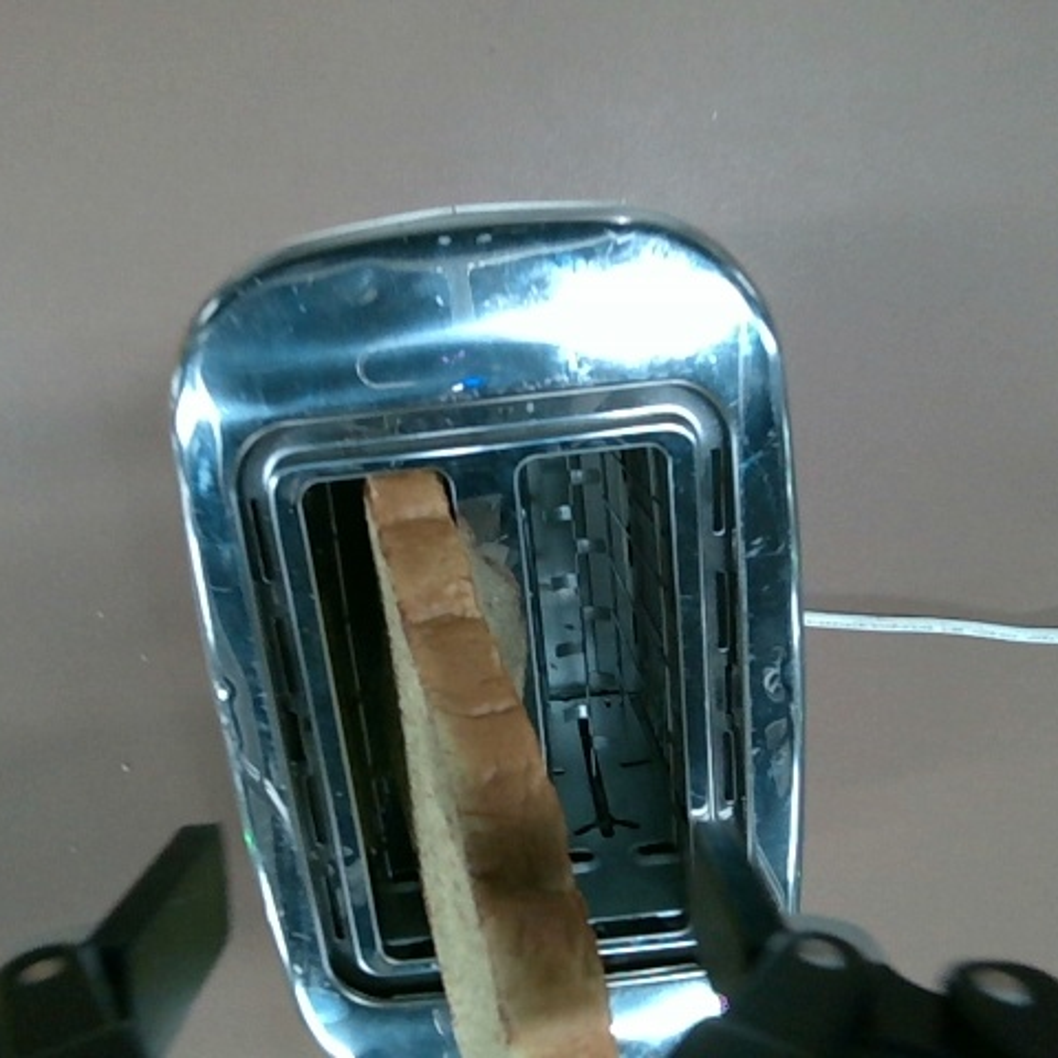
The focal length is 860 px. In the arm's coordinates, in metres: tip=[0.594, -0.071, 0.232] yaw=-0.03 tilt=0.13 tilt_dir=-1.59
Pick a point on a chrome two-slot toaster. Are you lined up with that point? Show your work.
Chrome two-slot toaster: pixel (565, 358)
Going straight down, the gripper lands at: (458, 842)
Gap right in the picture ≈ 0.024 m
Gap up in the picture ≈ 0.089 m
Picture right, in the arm's axes = (cos(yaw), sin(yaw)) = (cos(-0.03), sin(-0.03)) = (1.000, -0.030)
Picture up, in the arm's axes = (-sin(yaw), cos(yaw)) = (0.030, 1.000)
Move = gap right * picture right + gap up * picture up = 0.024 * (1.000, -0.030) + 0.089 * (0.030, 1.000) = (0.027, 0.088) m
Goal = tip + move = (0.594, -0.071) + (0.027, 0.088) = (0.621, 0.017) m
Distance to move = sqrt(0.027^2 + 0.088^2) = 0.092 m
Lined up (within 0.02 m)? 0.092 >= 0.02, so no
